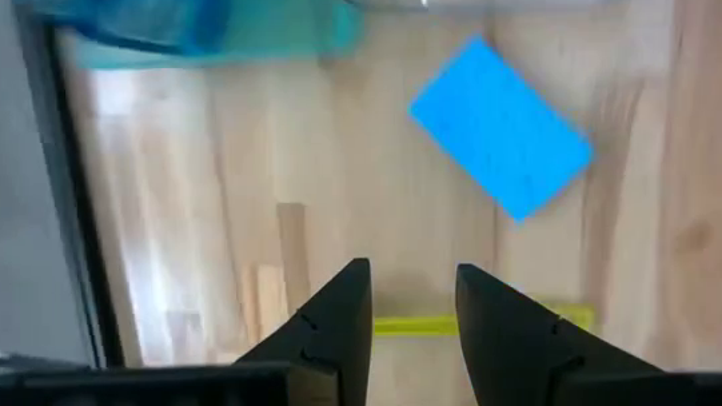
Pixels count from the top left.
Seen through the back of a slide of this image, which side holds the blue sponge, left or right? Left.
To tow the blue sponge toward the nearer side edge of the picture, do you pull it right? Yes.
